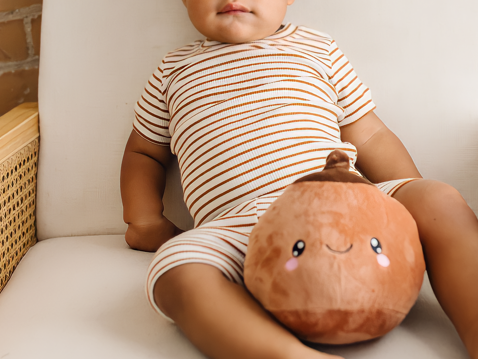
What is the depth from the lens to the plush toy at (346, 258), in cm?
61.7
